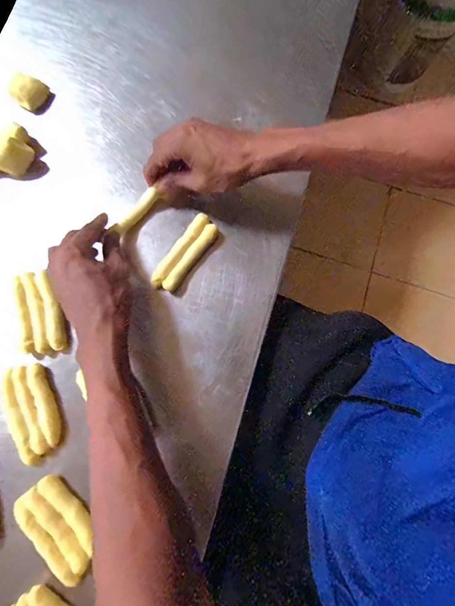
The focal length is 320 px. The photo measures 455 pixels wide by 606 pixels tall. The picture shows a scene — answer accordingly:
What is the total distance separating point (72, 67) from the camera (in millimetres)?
464

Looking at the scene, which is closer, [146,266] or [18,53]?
[146,266]

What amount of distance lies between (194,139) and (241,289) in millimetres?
181

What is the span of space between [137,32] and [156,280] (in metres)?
0.40

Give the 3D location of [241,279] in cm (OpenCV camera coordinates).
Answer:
(1.8, -3.0, 41.5)

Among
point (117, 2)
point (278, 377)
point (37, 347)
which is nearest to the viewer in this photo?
point (37, 347)

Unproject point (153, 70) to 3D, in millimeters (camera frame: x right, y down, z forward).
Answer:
(-109, -342, 465)

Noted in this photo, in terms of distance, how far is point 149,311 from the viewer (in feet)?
1.29

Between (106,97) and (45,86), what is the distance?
83 mm

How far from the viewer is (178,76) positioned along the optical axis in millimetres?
469

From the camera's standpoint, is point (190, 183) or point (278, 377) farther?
point (278, 377)

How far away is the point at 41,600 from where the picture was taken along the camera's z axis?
0.34 m

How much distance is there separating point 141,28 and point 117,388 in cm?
53.3

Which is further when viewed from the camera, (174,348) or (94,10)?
(94,10)

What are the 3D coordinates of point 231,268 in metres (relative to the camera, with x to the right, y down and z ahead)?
(0.005, -0.045, 0.416)

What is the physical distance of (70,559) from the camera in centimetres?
33.9

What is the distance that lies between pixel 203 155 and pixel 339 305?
0.887ft

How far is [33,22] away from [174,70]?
0.23 m

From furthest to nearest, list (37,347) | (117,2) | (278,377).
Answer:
(117,2) → (278,377) → (37,347)

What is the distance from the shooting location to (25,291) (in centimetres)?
38.6

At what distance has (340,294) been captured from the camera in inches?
17.85

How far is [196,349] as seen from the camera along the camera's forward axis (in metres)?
0.40

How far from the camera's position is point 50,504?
1.145 ft
